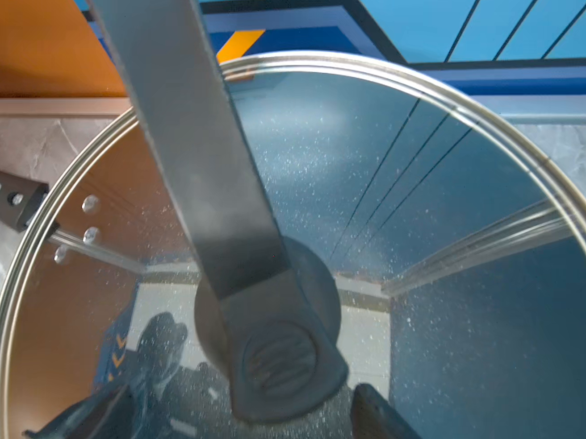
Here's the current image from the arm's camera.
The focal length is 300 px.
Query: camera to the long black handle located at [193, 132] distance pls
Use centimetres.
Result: 9.5 centimetres
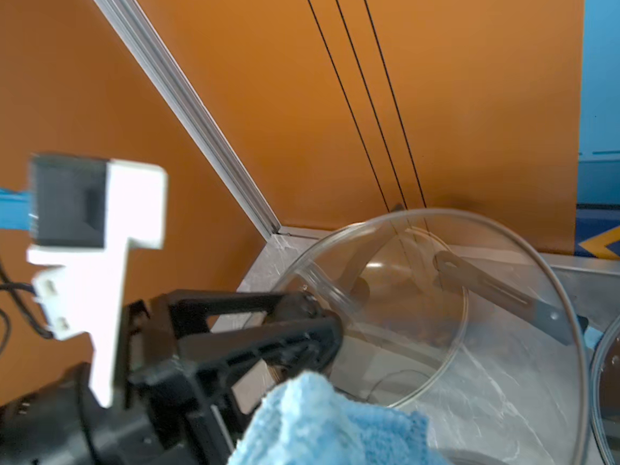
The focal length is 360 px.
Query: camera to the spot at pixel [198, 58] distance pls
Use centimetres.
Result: 64.6 centimetres
